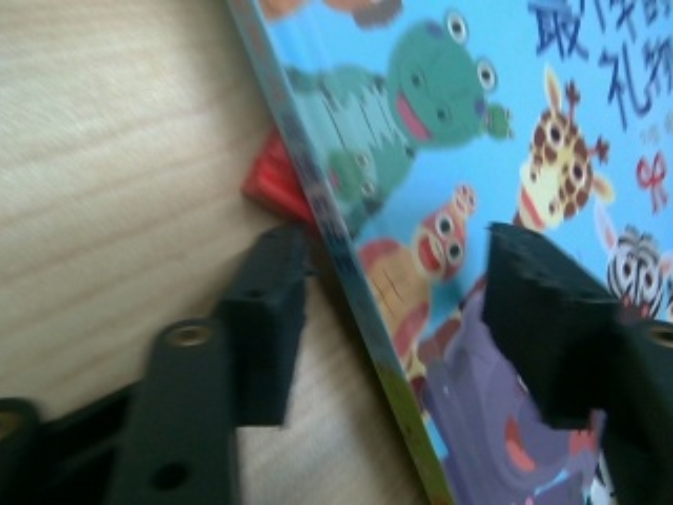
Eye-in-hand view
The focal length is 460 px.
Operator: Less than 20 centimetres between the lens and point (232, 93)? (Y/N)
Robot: Y
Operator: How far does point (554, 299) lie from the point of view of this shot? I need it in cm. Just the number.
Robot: 7.1
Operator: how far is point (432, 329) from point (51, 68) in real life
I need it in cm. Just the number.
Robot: 9.3
